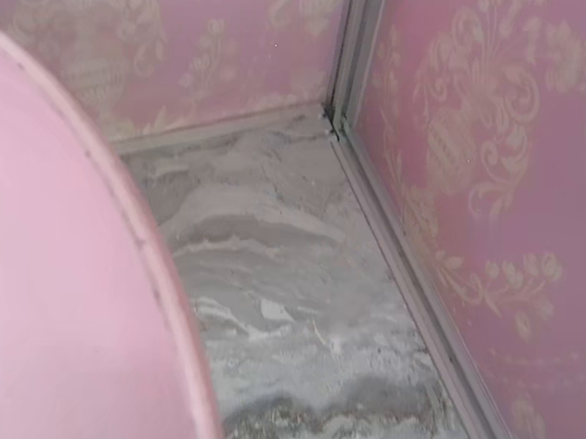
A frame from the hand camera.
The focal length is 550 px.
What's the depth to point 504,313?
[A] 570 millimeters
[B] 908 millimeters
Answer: [A]
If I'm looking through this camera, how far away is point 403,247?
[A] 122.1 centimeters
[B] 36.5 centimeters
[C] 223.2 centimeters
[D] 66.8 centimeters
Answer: [D]
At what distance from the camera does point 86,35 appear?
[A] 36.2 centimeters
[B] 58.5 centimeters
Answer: [B]
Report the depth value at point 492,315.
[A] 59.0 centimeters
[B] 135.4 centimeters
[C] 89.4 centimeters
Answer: [A]
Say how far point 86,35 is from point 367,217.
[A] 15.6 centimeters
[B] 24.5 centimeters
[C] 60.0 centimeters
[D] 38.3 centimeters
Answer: [D]
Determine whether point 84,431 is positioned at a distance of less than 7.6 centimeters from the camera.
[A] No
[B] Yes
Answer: [A]
